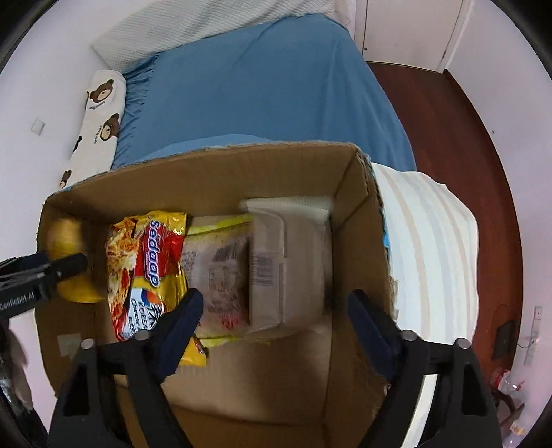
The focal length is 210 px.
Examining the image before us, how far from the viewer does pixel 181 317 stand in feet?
0.261

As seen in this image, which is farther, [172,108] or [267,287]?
[172,108]

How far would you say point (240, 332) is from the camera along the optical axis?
0.488ft

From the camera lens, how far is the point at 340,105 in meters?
0.523

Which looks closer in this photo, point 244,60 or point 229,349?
point 229,349

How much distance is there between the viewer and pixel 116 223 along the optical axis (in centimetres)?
17.8

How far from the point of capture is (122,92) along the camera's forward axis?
732 mm

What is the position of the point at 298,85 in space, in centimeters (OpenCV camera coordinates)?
(7.5, -48.7, 57.3)

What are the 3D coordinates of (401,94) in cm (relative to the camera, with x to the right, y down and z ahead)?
(86.0, -95.3, 103.0)

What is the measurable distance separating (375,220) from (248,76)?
0.812 metres

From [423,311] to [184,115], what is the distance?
88.6 cm

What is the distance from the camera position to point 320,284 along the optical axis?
147 mm

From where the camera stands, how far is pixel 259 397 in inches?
6.28

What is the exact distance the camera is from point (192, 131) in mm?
639

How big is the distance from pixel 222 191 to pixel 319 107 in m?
0.547

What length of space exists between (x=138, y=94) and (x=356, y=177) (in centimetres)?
123.1

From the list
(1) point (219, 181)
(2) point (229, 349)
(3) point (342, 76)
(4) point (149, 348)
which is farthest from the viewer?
(3) point (342, 76)
